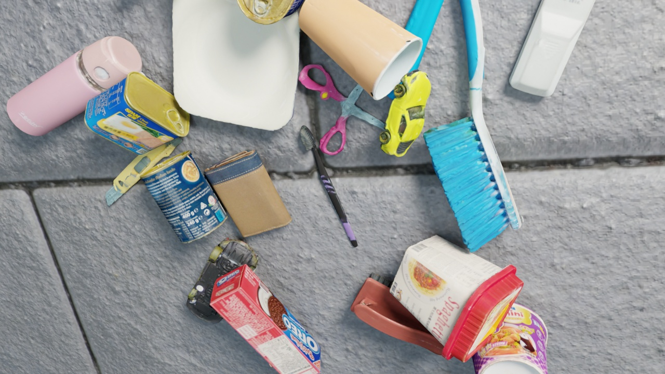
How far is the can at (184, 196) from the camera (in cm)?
66.6
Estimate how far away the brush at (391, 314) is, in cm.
66.4
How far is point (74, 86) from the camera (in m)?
0.615
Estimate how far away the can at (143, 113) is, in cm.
62.2
